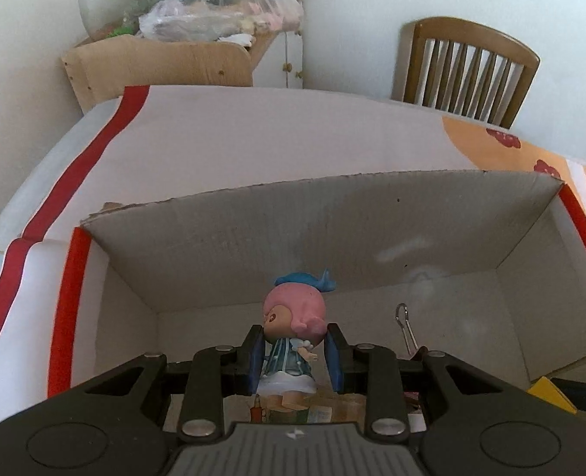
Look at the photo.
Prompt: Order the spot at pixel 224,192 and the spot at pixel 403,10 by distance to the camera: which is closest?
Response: The spot at pixel 224,192, I think.

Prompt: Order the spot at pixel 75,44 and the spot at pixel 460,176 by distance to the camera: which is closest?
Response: Closer: the spot at pixel 460,176

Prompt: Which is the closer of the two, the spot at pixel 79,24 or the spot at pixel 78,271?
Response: That's the spot at pixel 78,271.

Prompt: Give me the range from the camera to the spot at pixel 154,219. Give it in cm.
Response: Estimated at 14.1 cm.

